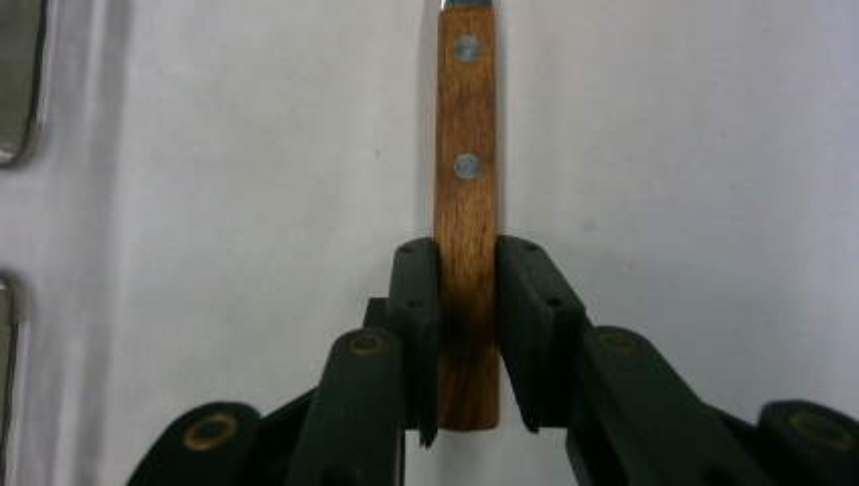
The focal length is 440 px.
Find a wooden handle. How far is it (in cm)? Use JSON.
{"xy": [466, 197], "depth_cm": 8.8}
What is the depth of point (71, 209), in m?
0.12
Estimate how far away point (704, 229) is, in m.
0.11
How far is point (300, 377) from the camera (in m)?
0.11
